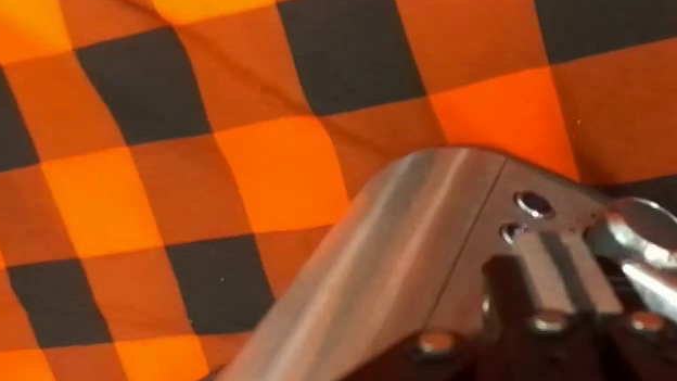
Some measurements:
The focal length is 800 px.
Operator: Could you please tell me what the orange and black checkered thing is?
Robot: A checkered cloth
Operator: How far from the camera would you say the spot near (647, 231) is? No need to be exact. Say it as you would aloud.
Robot: twenty centimetres
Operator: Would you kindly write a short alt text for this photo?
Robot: A shiny, rounded metallic object rests on an orange and black checkered cloth, with gripper parts at the lower right.
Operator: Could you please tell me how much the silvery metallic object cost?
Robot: Sorry, the photo can't show its price.
